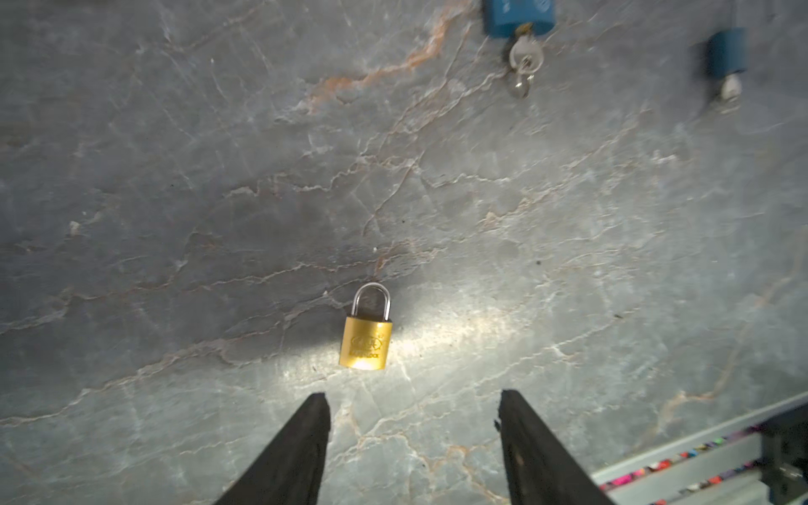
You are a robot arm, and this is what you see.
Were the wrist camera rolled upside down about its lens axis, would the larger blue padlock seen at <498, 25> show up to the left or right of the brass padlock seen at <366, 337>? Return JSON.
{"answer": "left"}
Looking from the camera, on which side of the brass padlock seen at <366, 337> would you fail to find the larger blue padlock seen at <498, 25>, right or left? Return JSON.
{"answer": "left"}
